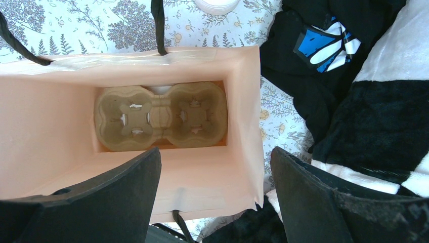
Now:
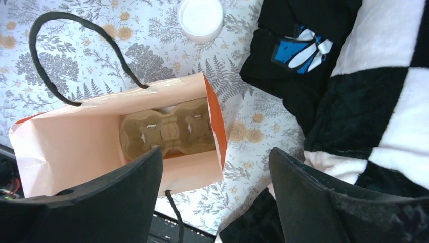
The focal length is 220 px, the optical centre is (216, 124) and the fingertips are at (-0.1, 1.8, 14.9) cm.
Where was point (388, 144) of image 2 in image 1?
[427, 170]
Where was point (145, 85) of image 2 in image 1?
[164, 51]
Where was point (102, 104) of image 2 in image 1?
[83, 68]
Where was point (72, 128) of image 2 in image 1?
[29, 94]
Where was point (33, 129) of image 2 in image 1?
out of view
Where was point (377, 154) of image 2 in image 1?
[415, 179]
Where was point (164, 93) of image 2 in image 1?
[173, 67]
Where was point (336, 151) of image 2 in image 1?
[362, 168]
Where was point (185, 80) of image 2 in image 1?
[217, 54]
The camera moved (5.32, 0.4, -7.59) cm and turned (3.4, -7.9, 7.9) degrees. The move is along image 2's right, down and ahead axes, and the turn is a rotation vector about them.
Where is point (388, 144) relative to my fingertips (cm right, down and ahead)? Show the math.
Same point in image 1: (427, 170)
Lens distortion: small
Corrected for the turn = (427, 170) rotated by (-3.4, 7.9, -7.9) degrees = (504, 155)
Disparity in x = 504 − 388 = 116 px
Pixels from centre = 504 − 216 = 288 px
Depth = (focal length × move right − pixels from centre × move ahead) / disparity = (220 × 5.32 − 288 × (-7.59)) / 116 = (1170.4 − (-2185.92)) / 116 = 3356.32 / 116 = 28.9 cm
Right of the camera ≈ 22.9 cm
Down from the camera ≈ 2.7 cm
Offset = (right, down, depth) − fingertips = (22.9, 2.7, 28.9) − (-0.1, 1.8, 14.9) = (23.0, 0.9, 14.0) cm
Would the fingertips close on that exact spot? no
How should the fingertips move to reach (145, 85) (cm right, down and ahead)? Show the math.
Same point in image 1: (164, 51)
Lens distortion: small
Corrected for the turn = (164, 51) rotated by (-3.4, 7.9, -7.9) degrees = (188, 72)
Disparity in x = 188 − 145 = 43 px
Pixels from centre = 188 − 216 = -28 px
Depth = (focal length × move right − pixels from centre × move ahead) / disparity = (220 × 5.32 − (-28) × (-7.59)) / 43 = (1170.4 − 212.52) / 43 = 957.88 / 43 = 22.3 cm
Right of the camera = (x − centre x) × depth / focal length = (145 − 216) × 22.3 / 220 = -7.2 cm
Down from the camera = (y − centre y) × depth / focal length = (85 − 124) × 22.3 / 220 = -4.0 cm
Offset = (right, down, depth) − fingertips = (-7.2, -4.0, 22.3) − (-0.1, 1.8, 14.9) = (-7.1, -5.8, 7.4) cm
Would the fingertips close on that exact spot? no
